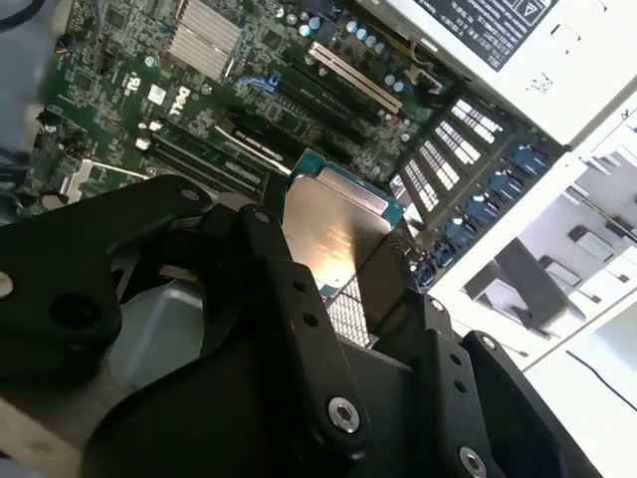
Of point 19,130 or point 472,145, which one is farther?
point 19,130

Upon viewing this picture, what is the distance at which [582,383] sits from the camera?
1.965 feet

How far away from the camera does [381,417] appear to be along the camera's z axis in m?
0.07

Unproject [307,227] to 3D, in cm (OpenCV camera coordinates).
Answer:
(-0.4, -0.4, 14.7)

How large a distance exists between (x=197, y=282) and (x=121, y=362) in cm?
28.6

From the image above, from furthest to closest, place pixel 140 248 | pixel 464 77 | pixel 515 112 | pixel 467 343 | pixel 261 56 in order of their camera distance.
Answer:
pixel 261 56, pixel 464 77, pixel 515 112, pixel 467 343, pixel 140 248

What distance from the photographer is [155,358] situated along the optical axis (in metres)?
0.36

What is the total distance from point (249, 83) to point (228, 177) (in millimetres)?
87

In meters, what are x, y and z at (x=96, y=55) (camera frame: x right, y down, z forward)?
(-0.176, -0.146, 0.310)

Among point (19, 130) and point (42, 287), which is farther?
point (19, 130)

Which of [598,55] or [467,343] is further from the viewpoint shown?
[598,55]

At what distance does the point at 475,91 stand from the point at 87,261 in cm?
27.5

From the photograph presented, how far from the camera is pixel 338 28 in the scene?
301 mm

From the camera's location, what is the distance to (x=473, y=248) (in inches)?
9.48

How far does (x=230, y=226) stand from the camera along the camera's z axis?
0.361 ft

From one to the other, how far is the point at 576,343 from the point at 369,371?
23.50 inches

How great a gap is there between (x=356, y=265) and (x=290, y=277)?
7.3cm

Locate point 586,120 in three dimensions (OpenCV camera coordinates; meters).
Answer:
(0.137, -0.060, 0.199)

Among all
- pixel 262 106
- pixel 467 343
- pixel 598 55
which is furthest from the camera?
pixel 262 106

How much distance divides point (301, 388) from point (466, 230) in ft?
0.73

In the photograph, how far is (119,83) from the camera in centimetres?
32.1

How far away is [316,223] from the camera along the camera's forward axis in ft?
0.48

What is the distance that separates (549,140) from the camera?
0.704 feet
